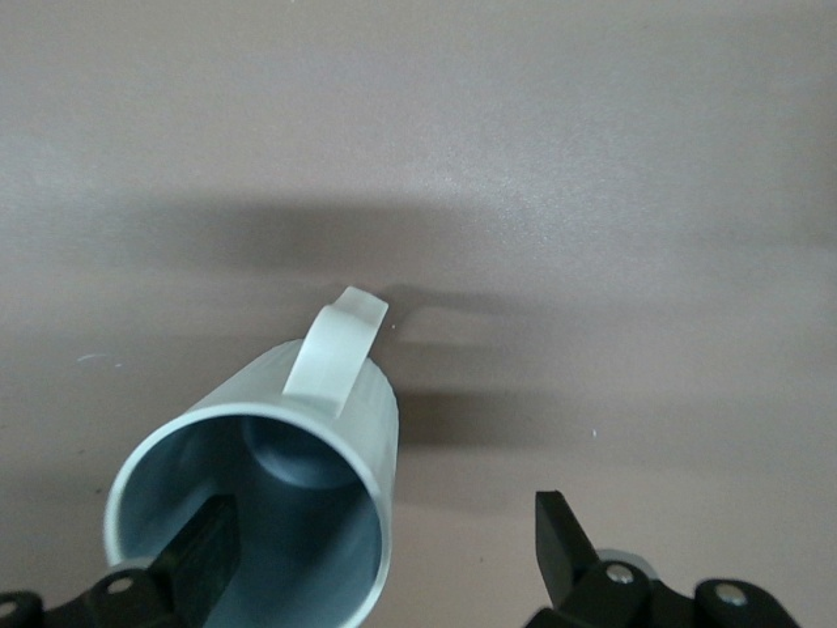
the white cup near column 294, row 437 offset from the gripper tips along pointing direction (m): 0.069
the white cup near column 294, row 437 side relative to gripper (left/right): left
